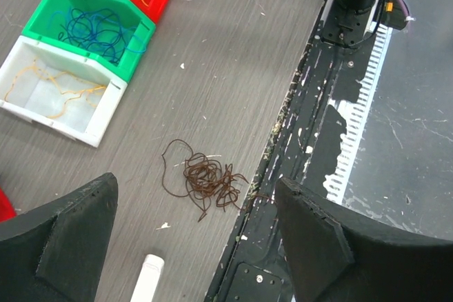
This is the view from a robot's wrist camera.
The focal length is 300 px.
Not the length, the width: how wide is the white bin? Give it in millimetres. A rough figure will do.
118 mm.
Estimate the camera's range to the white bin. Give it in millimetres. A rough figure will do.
534 mm.
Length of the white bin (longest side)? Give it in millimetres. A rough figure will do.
186 mm.
